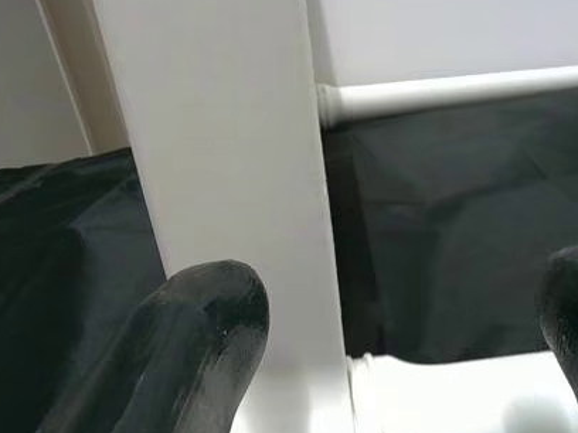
In three-dimensional space, how far apart are the point at (272, 142) and the point at (157, 300)? Measure in m.
Answer:
0.056 m
In three-dimensional space, how far apart are the point at (533, 162) and the point at (200, 166)? Measure in m.
Answer:
0.368 m
In three-dimensional space, how far apart are the point at (403, 171) and the point at (371, 320)? Measure in m.
Answer:
0.228 m
Camera distance of the point at (157, 300)? Measure in m.
Answer:
0.079 m
Could you check if the point at (533, 162) is closer to the camera than 1 m? Answer yes or no.
Answer:
yes
The point at (371, 320) is further than the point at (176, 140) by how much? Measure in m.
Answer:
0.126 m
